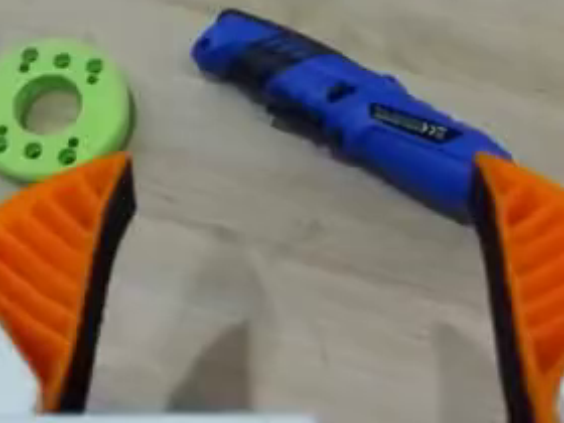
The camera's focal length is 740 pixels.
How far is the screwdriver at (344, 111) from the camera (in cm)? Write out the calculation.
Actual size: about 5.0 cm
Edge pixels: (326, 144), (369, 69)
Size in the image = sqrt((369 - 326)^2 + (144 - 69)^2) = 86 px
Depth = focal length * actual size / size in the image = 740 * 5.0 / 86 = 43.0 cm
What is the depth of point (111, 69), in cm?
44.5
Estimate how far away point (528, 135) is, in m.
0.468
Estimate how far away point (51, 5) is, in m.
0.474
